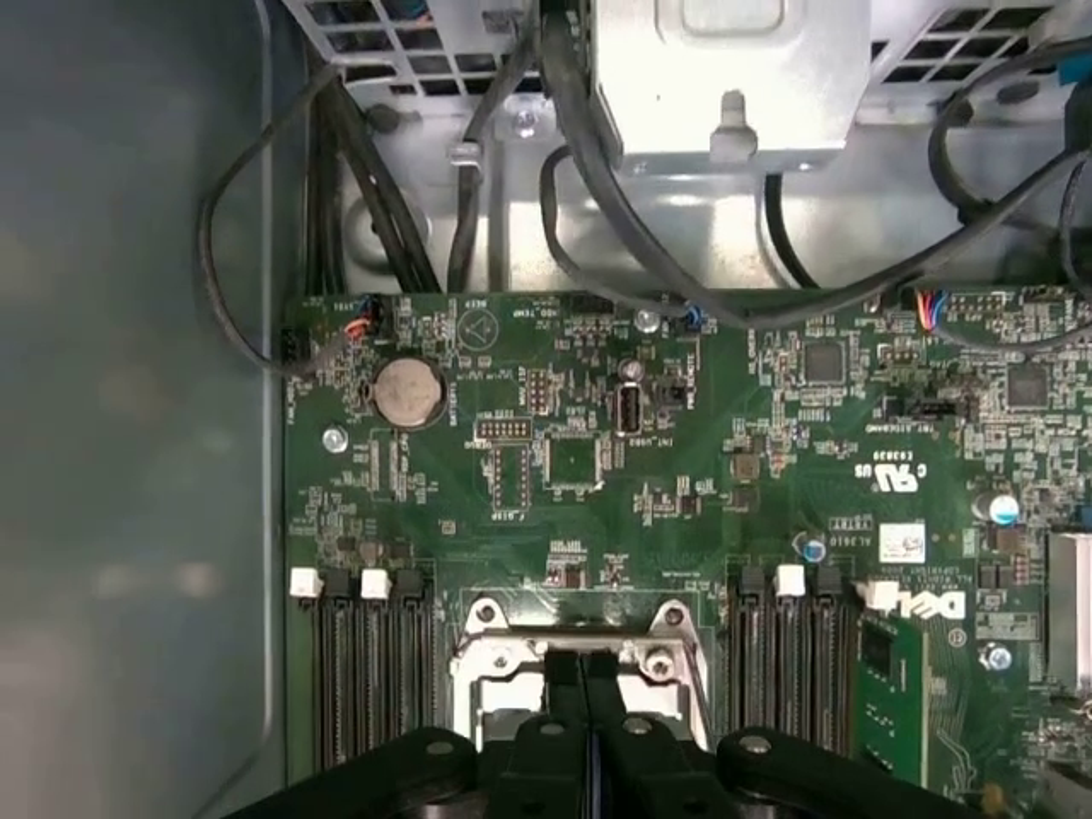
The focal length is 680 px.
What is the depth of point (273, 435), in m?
0.204
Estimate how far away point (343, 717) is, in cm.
20.5
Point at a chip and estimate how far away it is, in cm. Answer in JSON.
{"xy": [1029, 383], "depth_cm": 19.3}
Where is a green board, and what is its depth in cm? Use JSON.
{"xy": [859, 435], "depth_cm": 19.7}
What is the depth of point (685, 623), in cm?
19.9
